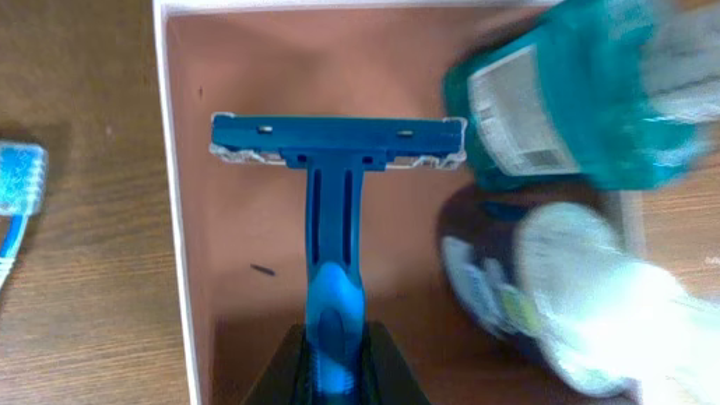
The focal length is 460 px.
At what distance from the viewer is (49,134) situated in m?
0.233

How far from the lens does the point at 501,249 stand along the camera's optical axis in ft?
0.683

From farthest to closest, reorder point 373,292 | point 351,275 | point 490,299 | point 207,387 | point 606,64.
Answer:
point 373,292 → point 490,299 → point 207,387 → point 606,64 → point 351,275

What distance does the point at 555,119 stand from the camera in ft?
0.611

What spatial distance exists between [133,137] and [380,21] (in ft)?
0.483

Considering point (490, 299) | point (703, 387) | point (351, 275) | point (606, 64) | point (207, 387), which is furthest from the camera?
point (490, 299)

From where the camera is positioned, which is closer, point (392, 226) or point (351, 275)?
point (351, 275)

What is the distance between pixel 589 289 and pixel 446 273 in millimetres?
119

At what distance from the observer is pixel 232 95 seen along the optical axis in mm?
254

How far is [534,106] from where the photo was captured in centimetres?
19.6

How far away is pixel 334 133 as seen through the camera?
0.293ft

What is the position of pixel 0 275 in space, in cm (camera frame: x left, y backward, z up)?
(18.3, -22.2, -3.7)

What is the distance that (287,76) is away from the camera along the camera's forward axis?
26.1 centimetres

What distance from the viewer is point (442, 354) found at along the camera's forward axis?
0.938 feet

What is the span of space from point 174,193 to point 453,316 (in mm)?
192

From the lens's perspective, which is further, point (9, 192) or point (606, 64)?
point (9, 192)

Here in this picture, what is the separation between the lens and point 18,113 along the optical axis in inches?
9.02

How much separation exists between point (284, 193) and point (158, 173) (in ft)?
0.231

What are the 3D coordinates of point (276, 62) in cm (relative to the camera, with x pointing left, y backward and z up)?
(4.9, -25.9, 8.2)

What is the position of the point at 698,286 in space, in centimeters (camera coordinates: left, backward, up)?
(-23.9, -33.1, -6.0)

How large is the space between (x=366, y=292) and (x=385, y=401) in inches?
8.39

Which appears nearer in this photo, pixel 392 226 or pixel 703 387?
pixel 703 387

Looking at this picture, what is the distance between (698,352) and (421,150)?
112 millimetres
